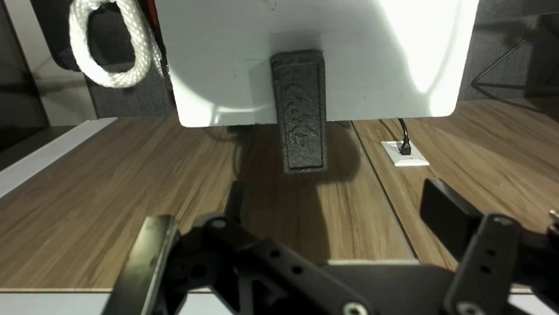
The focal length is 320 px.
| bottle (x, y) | Bottle not found |
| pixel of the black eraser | x=301, y=113 |
